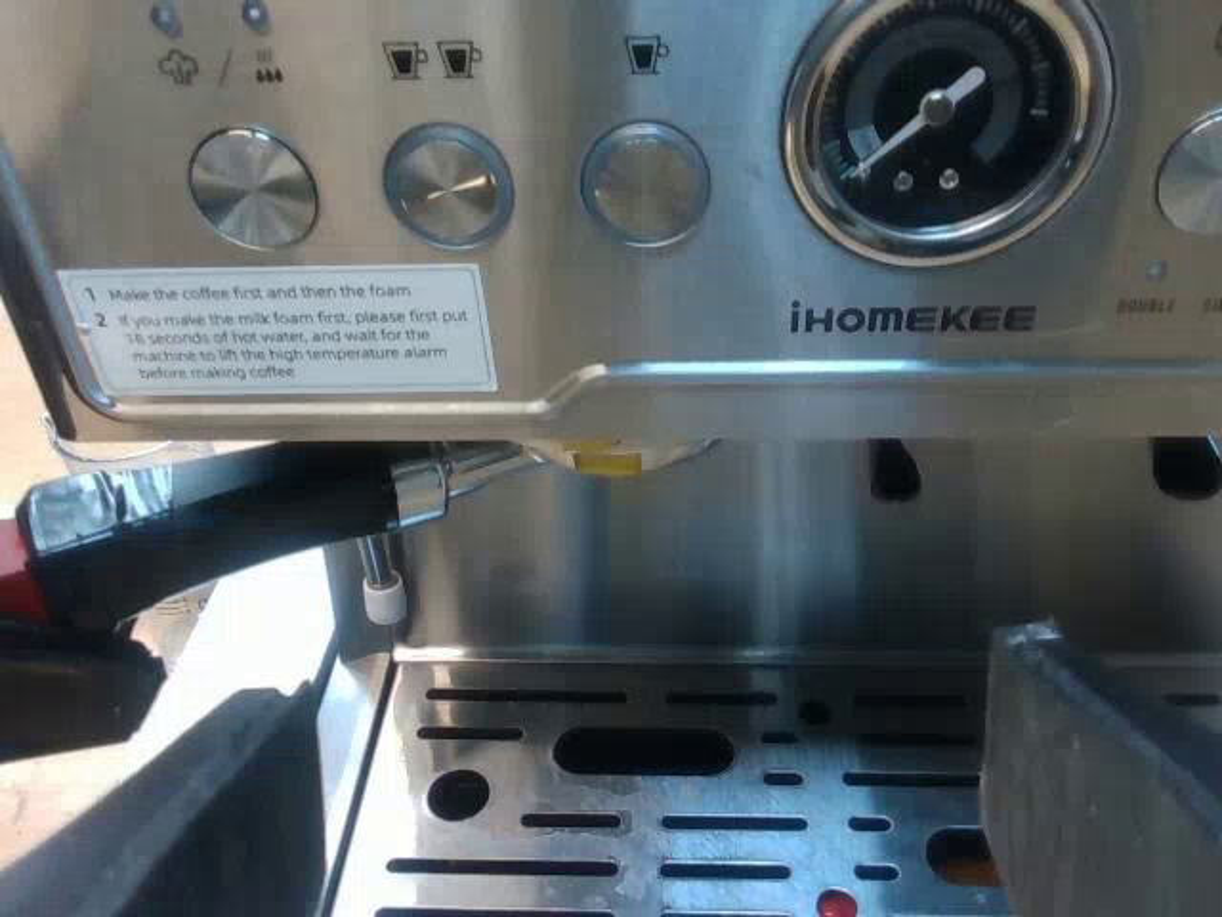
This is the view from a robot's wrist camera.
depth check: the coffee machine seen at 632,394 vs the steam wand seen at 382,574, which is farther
steam wand
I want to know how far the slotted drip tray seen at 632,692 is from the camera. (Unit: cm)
38.6
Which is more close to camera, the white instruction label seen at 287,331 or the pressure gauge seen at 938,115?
pressure gauge
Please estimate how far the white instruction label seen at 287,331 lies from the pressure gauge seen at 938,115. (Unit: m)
0.111
